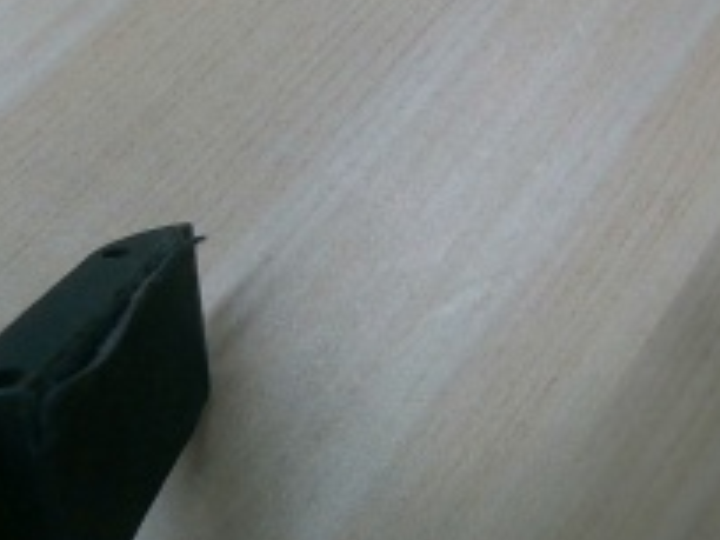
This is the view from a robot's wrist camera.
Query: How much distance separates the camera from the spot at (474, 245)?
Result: 111 millimetres.
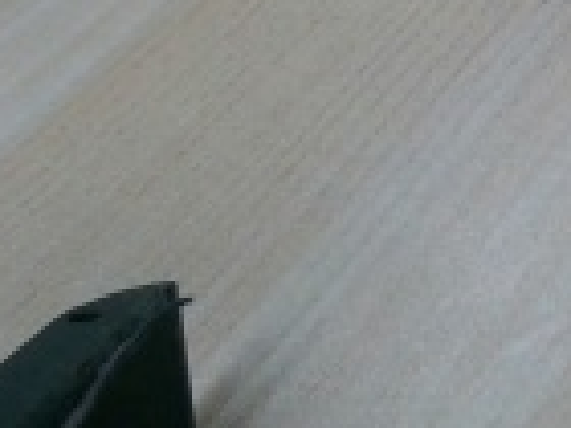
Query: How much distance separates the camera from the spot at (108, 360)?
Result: 77 millimetres.
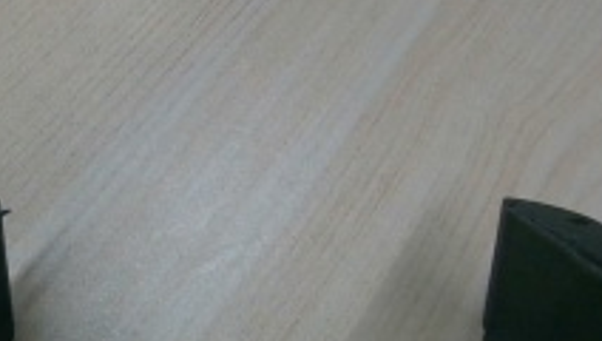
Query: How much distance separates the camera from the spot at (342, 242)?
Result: 114 millimetres.
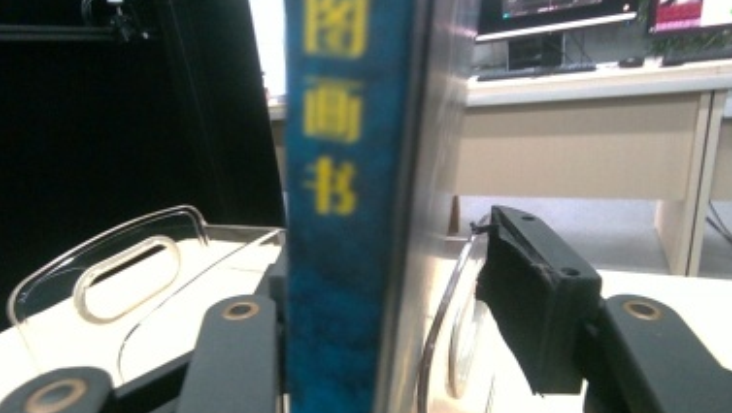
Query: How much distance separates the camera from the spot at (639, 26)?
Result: 1578 millimetres.
